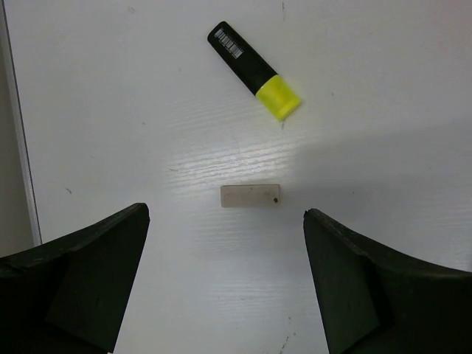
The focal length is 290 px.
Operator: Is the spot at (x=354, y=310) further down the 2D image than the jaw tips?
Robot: yep
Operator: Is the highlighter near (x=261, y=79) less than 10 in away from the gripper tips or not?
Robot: yep
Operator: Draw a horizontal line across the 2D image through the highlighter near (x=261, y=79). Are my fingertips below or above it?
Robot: below
